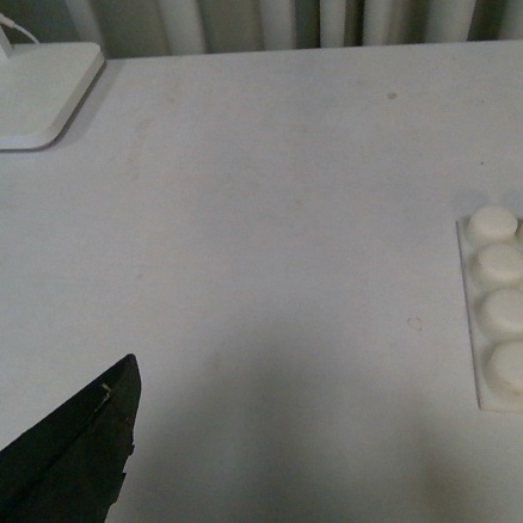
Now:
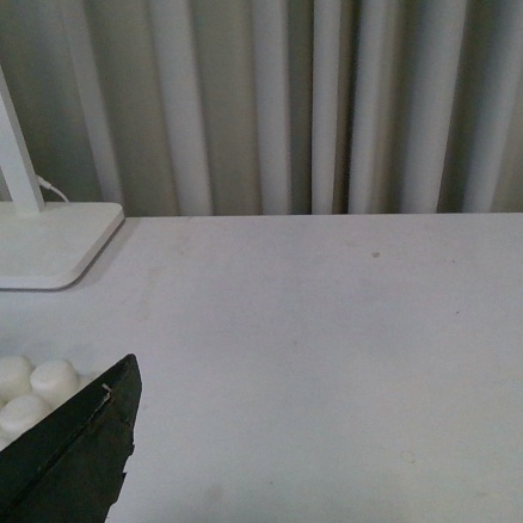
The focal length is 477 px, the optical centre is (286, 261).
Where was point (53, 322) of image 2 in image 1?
[37, 187]
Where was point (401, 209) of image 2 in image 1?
[426, 36]
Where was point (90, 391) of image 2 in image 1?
on the gripper
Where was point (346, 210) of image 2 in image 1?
[361, 40]
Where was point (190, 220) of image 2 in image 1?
[180, 60]
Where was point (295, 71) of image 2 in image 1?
out of view
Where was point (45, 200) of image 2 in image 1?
[12, 42]
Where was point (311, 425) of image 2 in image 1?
[314, 293]
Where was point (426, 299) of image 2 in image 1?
[447, 148]
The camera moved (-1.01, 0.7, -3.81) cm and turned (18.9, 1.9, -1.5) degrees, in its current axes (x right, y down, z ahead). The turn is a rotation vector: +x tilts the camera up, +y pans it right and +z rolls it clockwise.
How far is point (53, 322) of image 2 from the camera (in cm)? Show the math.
Same point in image 1: (37, 187)
Lens distortion: small
Without the rotation = (37, 187) rotated by (-18.9, -1.9, 1.5) degrees = (16, 339)
Shift in x = 16 − 53 = -37 px
Pixels from centre = 16 − 286 = -270 px
Depth = (focal length × move right − pixels from centre × move ahead) / shift = (477 × (-1.01) − (-270) × (-3.81)) / (-37) = (-481.77 − 1028.7) / (-37) = -1510.47 / (-37) = 40.8 cm
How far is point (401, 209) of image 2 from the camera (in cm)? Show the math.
Same point in image 1: (426, 36)
Lens distortion: small
Without the rotation = (426, 36) rotated by (-18.9, -1.9, 1.5) degrees = (401, 212)
Shift in y = 212 − 209 = 3 px, too small to triangulate
Estimated depth ≈ 60.6 cm
